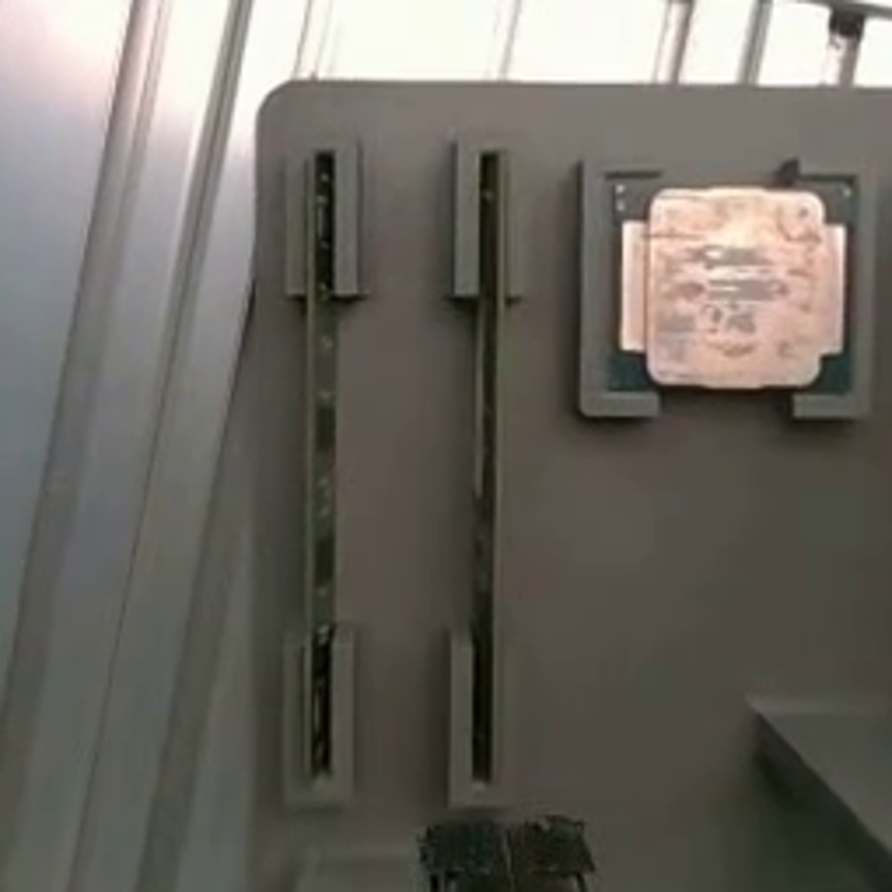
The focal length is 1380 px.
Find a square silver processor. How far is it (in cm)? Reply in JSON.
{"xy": [739, 257], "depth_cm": 30.0}
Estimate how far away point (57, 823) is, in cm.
32.6
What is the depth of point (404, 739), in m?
0.316
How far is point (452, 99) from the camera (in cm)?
31.3
